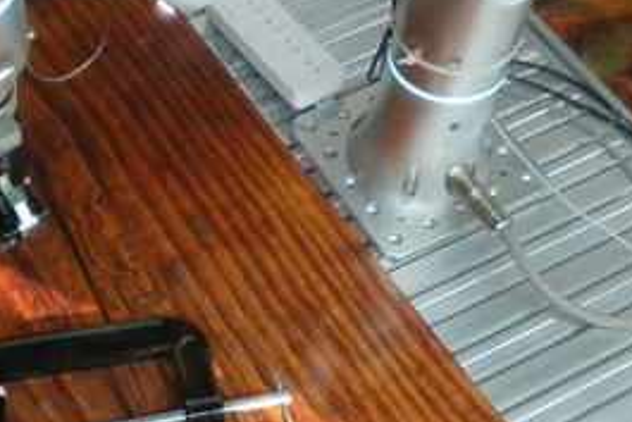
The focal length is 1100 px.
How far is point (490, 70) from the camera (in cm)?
107.9
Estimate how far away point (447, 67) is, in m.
1.072
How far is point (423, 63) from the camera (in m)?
1.082
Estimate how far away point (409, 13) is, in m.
1.062
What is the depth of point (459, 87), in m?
1.091
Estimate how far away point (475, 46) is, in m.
1.043
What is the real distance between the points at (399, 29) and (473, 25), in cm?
9.1
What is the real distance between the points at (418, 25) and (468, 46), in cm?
5.2
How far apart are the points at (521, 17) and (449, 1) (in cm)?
7.9
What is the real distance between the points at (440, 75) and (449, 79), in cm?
1.1
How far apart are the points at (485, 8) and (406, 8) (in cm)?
8.8
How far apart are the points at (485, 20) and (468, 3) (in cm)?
2.6
